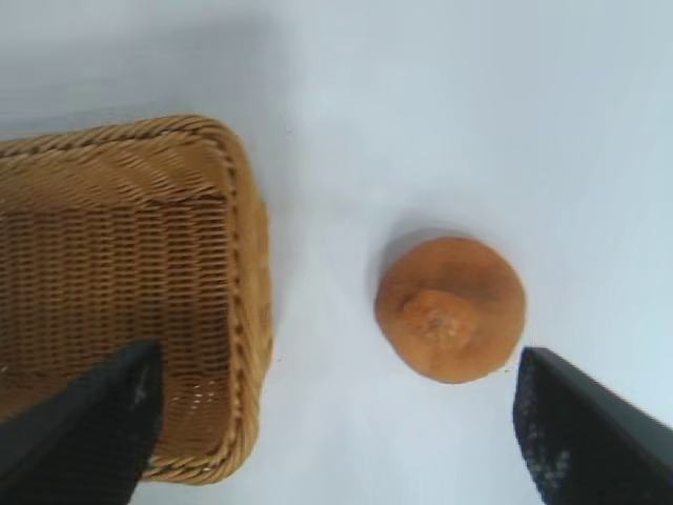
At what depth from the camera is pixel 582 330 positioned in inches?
12.69

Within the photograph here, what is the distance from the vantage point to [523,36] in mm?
338

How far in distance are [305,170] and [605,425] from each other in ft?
0.970

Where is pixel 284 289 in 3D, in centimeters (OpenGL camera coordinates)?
(-3.8, -3.3, -36.5)

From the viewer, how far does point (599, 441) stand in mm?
88

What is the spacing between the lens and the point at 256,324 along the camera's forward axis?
28.1cm

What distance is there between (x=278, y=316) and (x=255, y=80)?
6.45 inches

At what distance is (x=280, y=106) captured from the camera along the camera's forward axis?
0.371m

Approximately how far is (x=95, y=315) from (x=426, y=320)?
24.5cm

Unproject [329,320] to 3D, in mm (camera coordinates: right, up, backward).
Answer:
(-7, -53, -357)

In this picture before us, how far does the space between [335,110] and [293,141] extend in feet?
0.115

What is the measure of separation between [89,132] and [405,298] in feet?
0.664

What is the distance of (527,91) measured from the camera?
0.335 meters

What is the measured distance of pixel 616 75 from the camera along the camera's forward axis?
32.4 centimetres

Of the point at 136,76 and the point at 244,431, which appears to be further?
the point at 136,76

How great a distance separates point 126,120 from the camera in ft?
1.302

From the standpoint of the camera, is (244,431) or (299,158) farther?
(299,158)

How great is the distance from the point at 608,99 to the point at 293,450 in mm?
297

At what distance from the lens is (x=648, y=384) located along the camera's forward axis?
31.4cm

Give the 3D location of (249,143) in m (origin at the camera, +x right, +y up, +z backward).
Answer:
(-0.063, 0.067, -0.374)
